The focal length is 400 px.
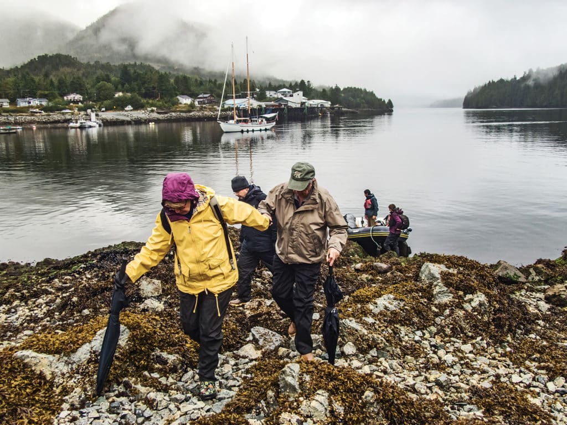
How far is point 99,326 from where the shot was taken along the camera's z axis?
5.14 metres

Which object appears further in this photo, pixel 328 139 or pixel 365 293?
pixel 328 139

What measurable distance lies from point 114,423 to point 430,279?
219 inches

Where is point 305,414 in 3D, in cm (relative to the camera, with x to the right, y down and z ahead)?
(21, 189, 374)

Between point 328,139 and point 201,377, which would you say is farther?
point 328,139

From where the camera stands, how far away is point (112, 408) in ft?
13.9

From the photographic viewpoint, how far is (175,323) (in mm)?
6035

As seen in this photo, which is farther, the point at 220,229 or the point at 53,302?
the point at 53,302

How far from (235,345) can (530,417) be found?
11.7ft

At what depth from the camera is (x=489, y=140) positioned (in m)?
59.0

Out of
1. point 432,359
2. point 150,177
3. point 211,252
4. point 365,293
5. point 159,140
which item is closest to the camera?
point 211,252

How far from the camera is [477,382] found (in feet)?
15.9

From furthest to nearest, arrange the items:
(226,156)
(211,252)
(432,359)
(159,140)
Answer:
(159,140), (226,156), (432,359), (211,252)

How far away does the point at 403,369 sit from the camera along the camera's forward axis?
511 centimetres

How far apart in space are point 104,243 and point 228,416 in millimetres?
13022

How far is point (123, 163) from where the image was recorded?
38625 millimetres

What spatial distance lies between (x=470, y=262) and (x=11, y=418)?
7.64m

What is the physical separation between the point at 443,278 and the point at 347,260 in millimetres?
3556

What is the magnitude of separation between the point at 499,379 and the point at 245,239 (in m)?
4.41

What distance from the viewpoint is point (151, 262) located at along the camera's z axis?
4.42 metres

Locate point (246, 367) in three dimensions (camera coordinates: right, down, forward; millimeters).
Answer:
(-470, 1975, 5102)

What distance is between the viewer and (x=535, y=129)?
77.1 metres

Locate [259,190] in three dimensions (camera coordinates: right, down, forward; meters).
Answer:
(-0.43, -0.39, 7.11)
